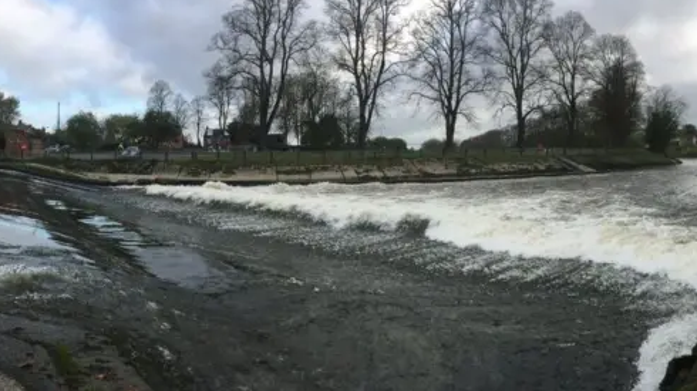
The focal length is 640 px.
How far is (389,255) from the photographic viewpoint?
1382 cm

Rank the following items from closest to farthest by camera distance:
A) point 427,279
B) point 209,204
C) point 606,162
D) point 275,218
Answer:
1. point 427,279
2. point 275,218
3. point 209,204
4. point 606,162

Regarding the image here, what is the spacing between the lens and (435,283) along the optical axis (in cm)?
1102

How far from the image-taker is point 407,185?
4127cm

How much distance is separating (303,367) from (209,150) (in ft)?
207

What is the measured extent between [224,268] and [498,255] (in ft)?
17.9

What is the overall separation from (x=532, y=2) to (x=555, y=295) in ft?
207

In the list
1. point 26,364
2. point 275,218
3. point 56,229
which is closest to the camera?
point 26,364

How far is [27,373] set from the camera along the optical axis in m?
5.80

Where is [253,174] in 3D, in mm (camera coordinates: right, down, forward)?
(-6587, -1492, 44783)

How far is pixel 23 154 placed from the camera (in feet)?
201

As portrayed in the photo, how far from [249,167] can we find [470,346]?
39.8 meters

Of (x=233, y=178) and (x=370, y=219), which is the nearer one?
(x=370, y=219)

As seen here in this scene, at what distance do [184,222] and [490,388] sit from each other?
1625cm

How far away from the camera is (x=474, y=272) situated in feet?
38.5

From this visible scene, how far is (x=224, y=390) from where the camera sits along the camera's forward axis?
6.24 metres

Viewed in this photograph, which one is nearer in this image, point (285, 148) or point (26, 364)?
point (26, 364)

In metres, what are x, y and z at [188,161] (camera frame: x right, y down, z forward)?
(-12.06, -2.58, 48.57)

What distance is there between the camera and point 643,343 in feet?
24.4

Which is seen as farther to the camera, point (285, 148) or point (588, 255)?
point (285, 148)

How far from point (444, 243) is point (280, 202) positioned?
972 centimetres

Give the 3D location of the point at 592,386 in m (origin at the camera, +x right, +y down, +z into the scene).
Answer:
(2.43, 1.90, 6.31)

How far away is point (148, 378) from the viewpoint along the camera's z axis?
6228mm
